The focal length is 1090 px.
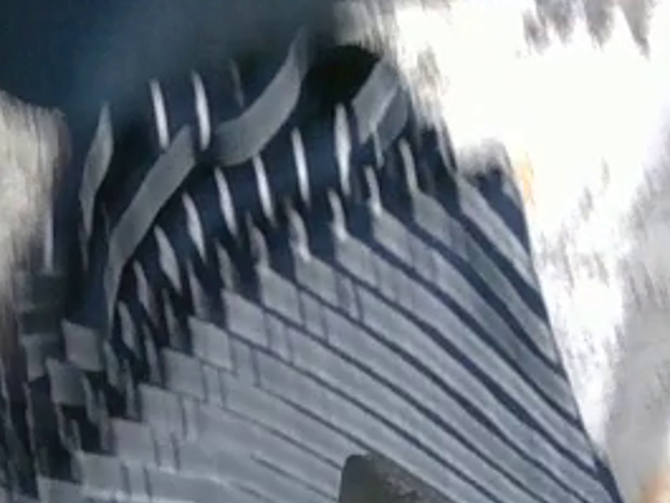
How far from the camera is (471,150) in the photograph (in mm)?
225

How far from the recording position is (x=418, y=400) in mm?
232

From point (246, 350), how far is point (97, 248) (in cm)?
3.7

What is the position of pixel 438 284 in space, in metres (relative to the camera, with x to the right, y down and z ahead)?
(0.019, 0.007, 0.222)

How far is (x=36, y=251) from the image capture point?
0.565 ft

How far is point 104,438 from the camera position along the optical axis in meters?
0.19

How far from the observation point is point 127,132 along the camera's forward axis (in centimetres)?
16.8

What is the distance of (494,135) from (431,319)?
0.127 ft

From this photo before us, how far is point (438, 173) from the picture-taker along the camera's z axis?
0.709ft

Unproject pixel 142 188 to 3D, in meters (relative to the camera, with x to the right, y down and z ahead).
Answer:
(-0.031, -0.010, 0.174)

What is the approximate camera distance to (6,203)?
166mm

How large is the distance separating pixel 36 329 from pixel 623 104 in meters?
0.14

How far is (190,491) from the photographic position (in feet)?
0.67

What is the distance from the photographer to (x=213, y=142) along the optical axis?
177 millimetres

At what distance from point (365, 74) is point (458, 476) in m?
0.10

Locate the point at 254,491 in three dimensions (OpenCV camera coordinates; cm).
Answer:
(-1.7, 4.8, 21.5)
